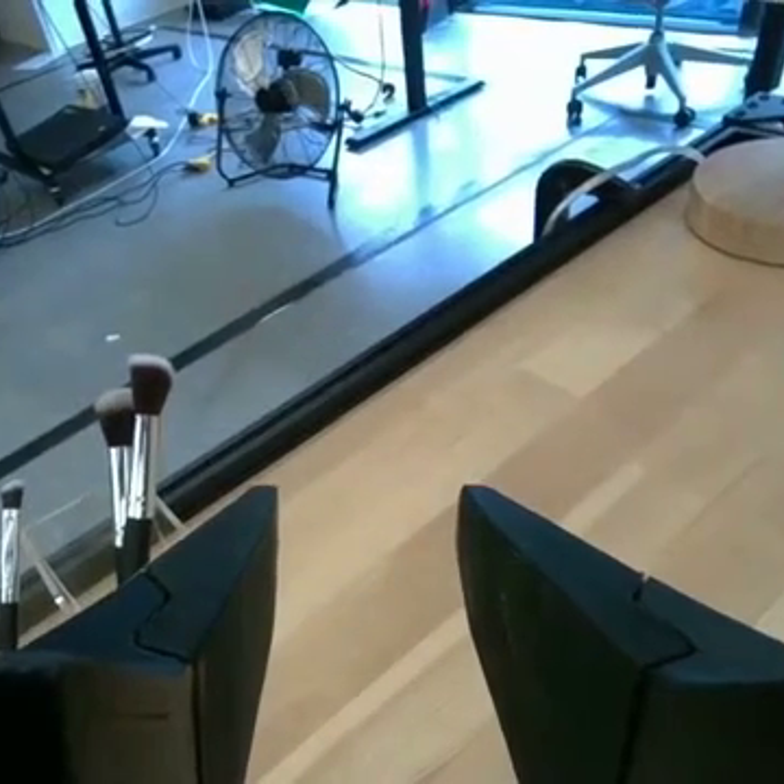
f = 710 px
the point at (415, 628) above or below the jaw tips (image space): below
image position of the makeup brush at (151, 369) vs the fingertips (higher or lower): higher
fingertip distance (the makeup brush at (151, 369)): 21.3 cm
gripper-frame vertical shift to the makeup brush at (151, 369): 3.7 cm down
